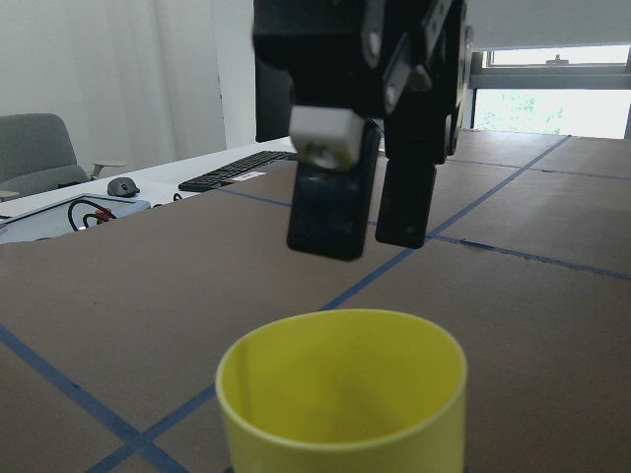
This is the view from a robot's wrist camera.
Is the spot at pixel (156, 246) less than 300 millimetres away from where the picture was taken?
No.
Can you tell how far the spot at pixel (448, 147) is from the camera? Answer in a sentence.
Its depth is about 195 millimetres.
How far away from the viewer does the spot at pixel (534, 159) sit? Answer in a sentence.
Its depth is about 905 millimetres.
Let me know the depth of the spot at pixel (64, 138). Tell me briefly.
Around 1951 millimetres.
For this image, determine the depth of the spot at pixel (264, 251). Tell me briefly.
532 millimetres from the camera.
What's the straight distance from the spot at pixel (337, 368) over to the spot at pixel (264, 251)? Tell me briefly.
Best guess: 373 millimetres.
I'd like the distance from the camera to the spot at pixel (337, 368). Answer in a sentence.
It's about 167 millimetres away.
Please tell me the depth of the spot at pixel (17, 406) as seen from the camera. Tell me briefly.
About 305 millimetres from the camera.
